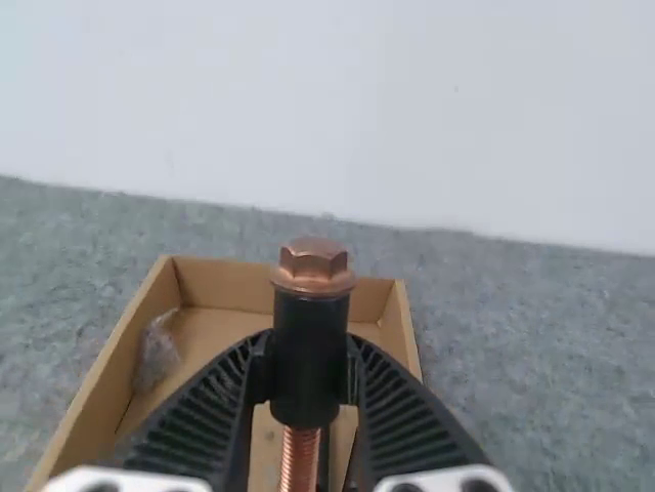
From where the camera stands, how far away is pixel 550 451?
23.9 centimetres

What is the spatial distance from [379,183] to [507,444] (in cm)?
25.4

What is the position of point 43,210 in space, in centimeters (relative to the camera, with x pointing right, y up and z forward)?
(-25.0, 3.0, 41.5)

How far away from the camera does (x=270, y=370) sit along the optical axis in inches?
4.61

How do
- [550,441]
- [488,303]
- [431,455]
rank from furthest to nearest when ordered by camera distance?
[488,303]
[550,441]
[431,455]

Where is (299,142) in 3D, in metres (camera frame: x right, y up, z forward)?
(-0.022, 0.091, 0.420)

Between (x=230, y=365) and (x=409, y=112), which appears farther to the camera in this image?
(x=409, y=112)

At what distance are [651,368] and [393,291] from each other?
0.578 feet

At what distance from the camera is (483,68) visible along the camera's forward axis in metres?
0.359

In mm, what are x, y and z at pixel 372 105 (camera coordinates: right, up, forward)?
(41, 117, 392)

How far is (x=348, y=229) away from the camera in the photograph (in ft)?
1.365

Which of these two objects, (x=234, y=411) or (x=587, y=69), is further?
(x=587, y=69)

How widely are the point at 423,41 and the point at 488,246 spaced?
17.7 centimetres

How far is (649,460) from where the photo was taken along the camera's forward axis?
0.781 feet

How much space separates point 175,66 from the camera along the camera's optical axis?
390mm

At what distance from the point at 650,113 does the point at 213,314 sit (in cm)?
36.9

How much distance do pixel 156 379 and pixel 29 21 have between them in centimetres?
31.8

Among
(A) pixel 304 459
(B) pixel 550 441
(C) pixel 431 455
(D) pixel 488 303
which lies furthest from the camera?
(D) pixel 488 303

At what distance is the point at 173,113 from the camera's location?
0.416m

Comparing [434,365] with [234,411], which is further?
[434,365]

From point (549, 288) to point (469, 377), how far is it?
132 mm

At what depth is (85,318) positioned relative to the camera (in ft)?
1.030

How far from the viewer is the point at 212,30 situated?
0.369 m
